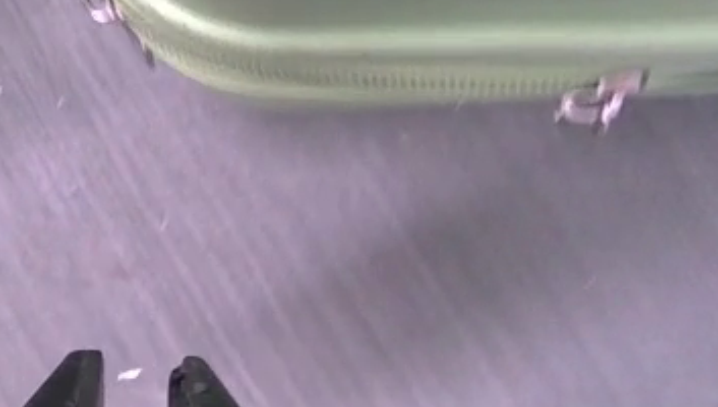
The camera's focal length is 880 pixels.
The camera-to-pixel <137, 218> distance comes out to 11.8 inches.
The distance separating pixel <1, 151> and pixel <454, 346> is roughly 6.7 inches.
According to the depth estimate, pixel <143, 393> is 11.8 inches from the camera.
